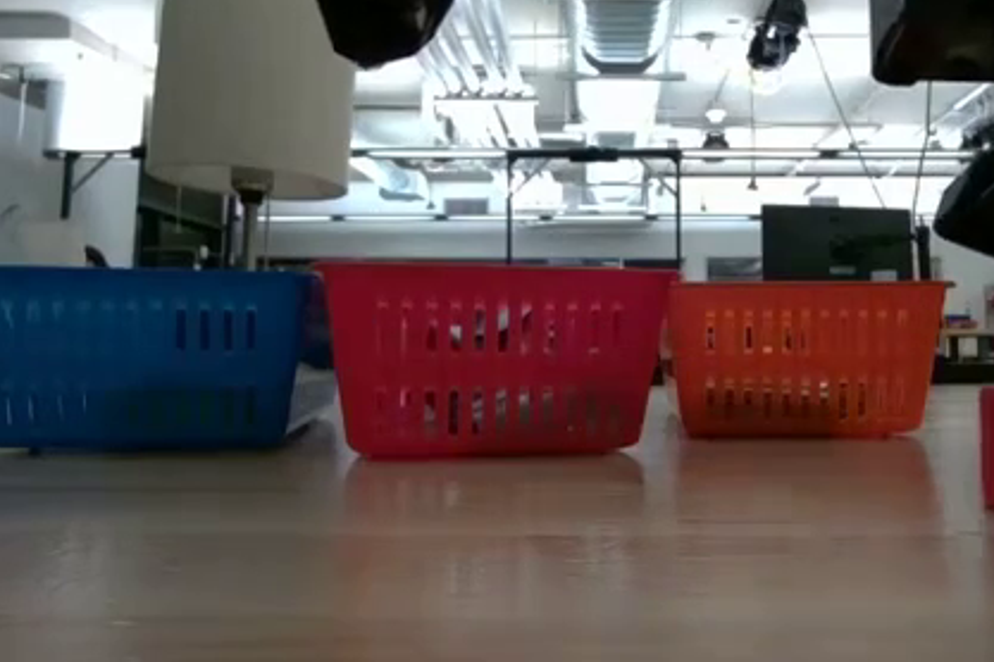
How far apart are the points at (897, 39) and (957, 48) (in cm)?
1.8
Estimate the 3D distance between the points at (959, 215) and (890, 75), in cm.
6.3
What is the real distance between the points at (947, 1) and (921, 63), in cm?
3.5
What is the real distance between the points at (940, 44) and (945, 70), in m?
0.015
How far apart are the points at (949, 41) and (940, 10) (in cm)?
1.6
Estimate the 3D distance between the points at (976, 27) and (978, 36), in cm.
0.5
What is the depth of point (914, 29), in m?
0.209
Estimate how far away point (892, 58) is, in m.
0.224
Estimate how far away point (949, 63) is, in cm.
22.4
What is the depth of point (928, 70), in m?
0.229
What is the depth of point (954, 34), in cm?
21.0
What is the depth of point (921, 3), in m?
0.193
